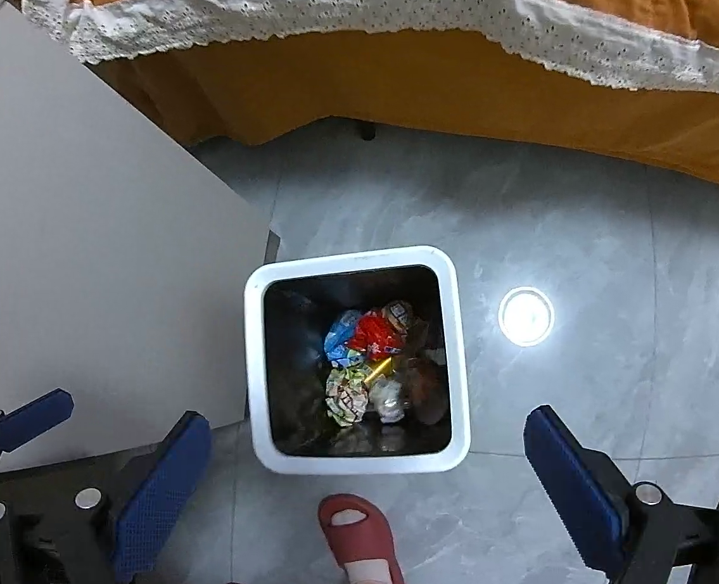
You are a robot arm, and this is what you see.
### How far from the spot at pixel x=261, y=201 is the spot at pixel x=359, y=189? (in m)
Approximately 0.196 m.

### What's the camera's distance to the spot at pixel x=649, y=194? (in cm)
It's roughly 58.8 cm from the lens.

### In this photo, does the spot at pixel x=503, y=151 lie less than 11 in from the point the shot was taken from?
no

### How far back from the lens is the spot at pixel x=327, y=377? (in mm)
591 mm.

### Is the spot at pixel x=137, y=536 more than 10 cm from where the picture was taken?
no

